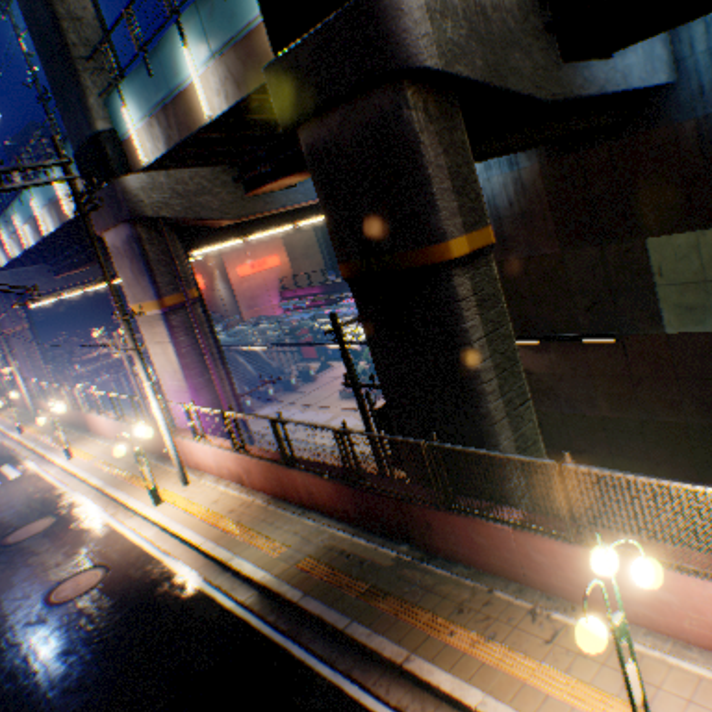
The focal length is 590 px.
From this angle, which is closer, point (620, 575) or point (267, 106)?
point (620, 575)

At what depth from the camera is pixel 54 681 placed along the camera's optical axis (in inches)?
453

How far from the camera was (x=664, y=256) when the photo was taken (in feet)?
53.2

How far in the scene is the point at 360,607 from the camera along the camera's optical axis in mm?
9955

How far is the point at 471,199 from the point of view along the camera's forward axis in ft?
33.7

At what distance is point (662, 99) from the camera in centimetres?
1455

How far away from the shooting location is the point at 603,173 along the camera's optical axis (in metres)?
16.7

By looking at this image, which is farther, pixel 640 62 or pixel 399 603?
pixel 640 62

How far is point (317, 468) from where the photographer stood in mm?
13306

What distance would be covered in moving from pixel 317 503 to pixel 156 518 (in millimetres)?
5309

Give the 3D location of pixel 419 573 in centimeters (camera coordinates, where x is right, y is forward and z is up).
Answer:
(114, 1021, -358)

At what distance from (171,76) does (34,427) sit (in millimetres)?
24579

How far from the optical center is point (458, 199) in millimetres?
10075

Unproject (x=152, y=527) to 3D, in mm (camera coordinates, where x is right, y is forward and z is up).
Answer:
(-5044, 16495, -4285)

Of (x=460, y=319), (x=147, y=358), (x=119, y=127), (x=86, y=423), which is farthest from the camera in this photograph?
(x=147, y=358)

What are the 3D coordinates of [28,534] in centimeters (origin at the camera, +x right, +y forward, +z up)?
(-927, 1912, -503)

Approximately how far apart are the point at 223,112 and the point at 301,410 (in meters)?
30.3

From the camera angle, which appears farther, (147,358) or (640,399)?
(147,358)

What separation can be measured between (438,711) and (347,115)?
30.1ft

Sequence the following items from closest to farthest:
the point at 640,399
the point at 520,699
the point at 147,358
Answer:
the point at 520,699 → the point at 640,399 → the point at 147,358

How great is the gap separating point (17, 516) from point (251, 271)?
126ft

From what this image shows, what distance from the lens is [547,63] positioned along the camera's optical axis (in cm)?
1078

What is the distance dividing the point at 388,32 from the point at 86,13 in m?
15.6
